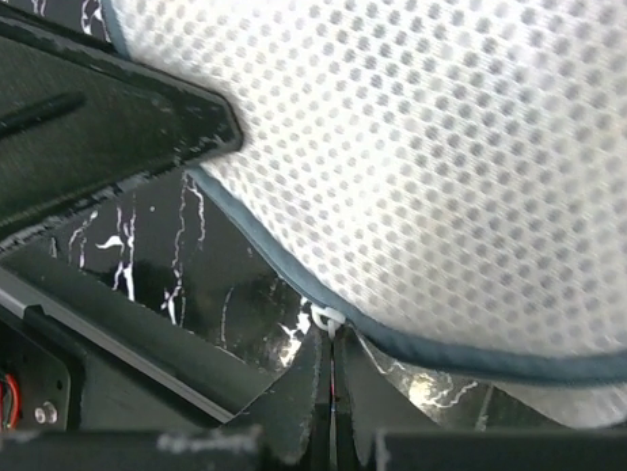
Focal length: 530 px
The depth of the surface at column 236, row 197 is 14.0 centimeters.
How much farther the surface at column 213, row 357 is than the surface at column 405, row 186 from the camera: 13.9 centimeters.
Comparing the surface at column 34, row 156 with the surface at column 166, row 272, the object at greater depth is the surface at column 166, row 272.
